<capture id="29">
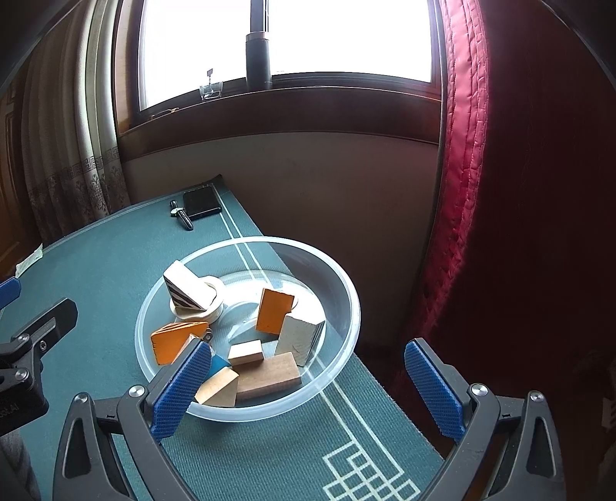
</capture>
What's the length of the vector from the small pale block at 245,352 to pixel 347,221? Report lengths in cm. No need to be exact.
50 cm
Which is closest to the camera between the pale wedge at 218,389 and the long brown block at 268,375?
The pale wedge
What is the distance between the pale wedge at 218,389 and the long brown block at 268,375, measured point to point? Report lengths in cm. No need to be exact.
4 cm
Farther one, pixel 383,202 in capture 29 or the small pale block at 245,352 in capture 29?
Pixel 383,202 in capture 29
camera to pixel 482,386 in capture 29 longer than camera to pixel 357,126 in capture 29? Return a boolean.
False
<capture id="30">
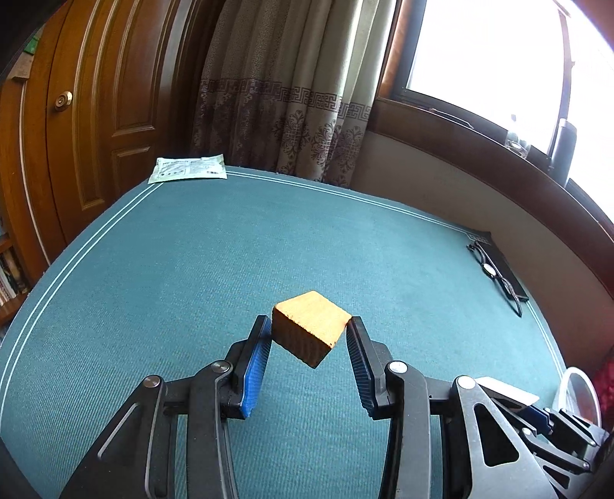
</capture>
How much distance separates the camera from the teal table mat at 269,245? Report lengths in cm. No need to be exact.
27 cm
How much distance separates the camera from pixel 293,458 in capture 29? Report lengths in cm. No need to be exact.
14 cm
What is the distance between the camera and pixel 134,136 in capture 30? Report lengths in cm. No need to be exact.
63 cm
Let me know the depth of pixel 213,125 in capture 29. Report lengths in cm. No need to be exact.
51 cm
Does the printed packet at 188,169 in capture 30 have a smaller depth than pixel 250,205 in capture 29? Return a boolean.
True
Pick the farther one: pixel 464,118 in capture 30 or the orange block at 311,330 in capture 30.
Pixel 464,118 in capture 30
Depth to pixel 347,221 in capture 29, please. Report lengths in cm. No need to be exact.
62 cm
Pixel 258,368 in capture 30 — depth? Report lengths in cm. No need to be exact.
9 cm
